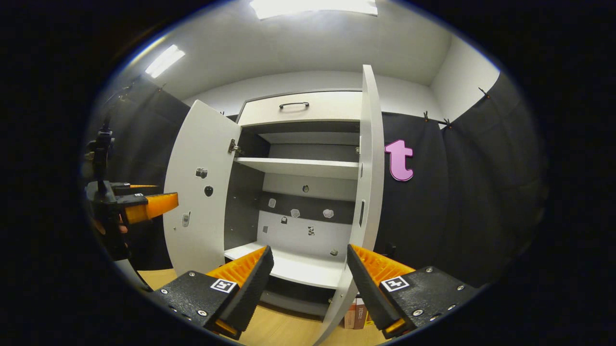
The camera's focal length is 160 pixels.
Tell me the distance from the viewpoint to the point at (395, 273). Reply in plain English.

From the viewpoint of this photo, the point at (395, 273) is 7.6 cm away.

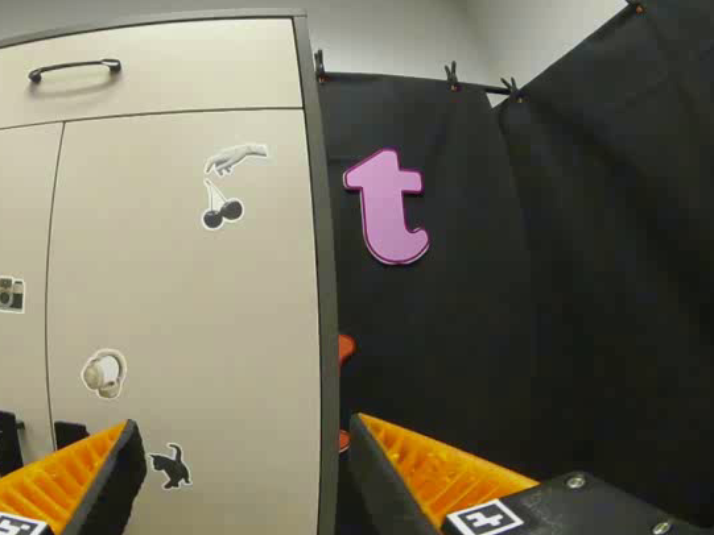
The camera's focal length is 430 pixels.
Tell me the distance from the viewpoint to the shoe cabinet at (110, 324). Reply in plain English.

From the viewpoint of this photo, the shoe cabinet at (110, 324) is 34.2 cm away.

